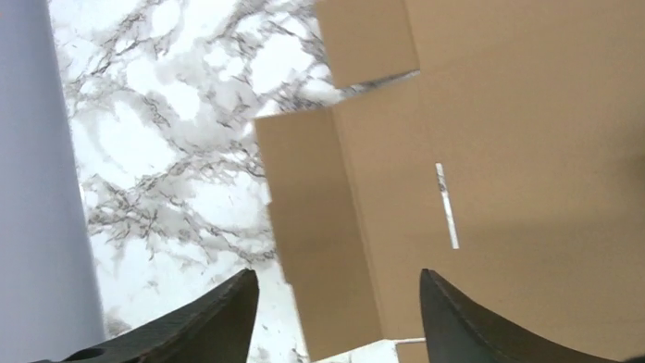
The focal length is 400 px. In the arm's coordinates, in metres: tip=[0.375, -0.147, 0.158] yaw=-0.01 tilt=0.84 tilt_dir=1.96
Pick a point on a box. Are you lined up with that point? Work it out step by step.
Box: pixel (564, 101)
Where the gripper would land if lowered vertically: (426, 231)
Error right in the picture: about 0.082 m
Error up in the picture: about 0.082 m
Picture right, in the arm's axes = (cos(yaw), sin(yaw)) = (cos(-0.01), sin(-0.01)) = (1.000, -0.010)
Picture up, in the arm's axes = (-sin(yaw), cos(yaw)) = (0.010, 1.000)
Move = error right * picture right + error up * picture up = 0.082 * (1.000, -0.010) + 0.082 * (0.010, 1.000) = (0.083, 0.081) m
Target = tip + move = (0.375, -0.147) + (0.083, 0.081) = (0.458, -0.066) m
Distance to move = sqrt(0.083^2 + 0.081^2) = 0.116 m
Lined up (within 0.02 m)? 0.116 >= 0.02, so no
